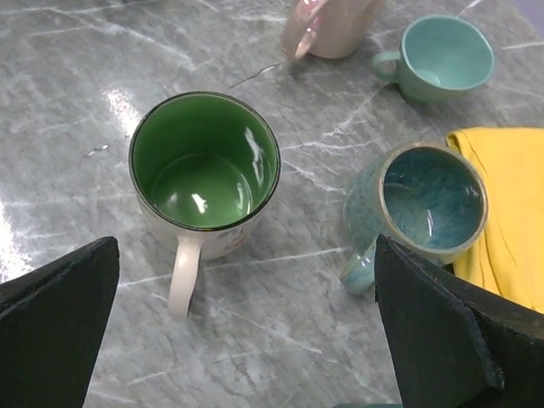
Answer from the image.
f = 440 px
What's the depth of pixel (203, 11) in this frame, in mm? 461mm
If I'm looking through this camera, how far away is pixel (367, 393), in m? 0.375m
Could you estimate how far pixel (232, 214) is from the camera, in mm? 393mm
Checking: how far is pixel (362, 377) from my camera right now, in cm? 37.9cm
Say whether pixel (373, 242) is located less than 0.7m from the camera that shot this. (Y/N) Y
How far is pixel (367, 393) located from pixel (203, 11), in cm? 40.2cm
